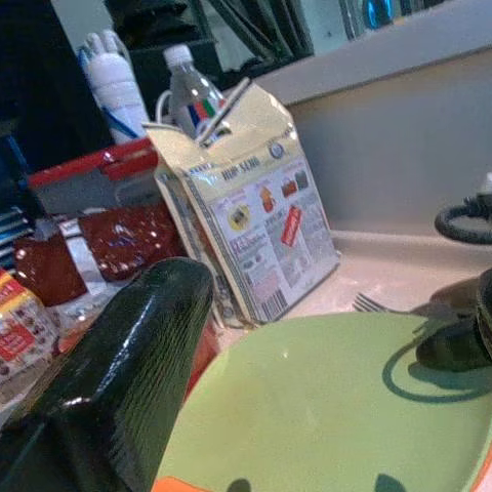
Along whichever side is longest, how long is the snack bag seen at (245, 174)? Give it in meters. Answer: 0.215 m
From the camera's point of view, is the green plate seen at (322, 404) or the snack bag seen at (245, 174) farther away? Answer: The snack bag
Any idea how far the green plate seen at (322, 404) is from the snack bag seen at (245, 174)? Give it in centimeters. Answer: 22.1 cm
